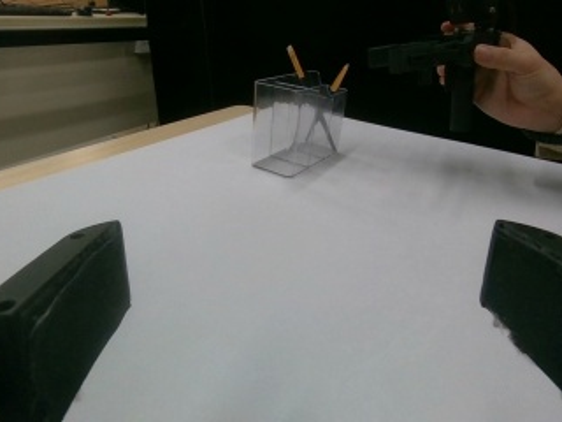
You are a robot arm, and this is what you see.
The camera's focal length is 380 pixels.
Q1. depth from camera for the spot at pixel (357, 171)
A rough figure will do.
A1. 478 millimetres

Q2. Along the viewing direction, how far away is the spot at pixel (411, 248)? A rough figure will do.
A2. 334 millimetres

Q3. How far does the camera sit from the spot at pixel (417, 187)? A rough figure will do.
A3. 448 millimetres

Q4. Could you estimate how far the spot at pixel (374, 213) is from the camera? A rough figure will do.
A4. 384 millimetres

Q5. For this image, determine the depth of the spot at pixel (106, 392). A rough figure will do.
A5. 190 millimetres

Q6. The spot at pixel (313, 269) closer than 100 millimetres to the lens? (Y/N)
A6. N

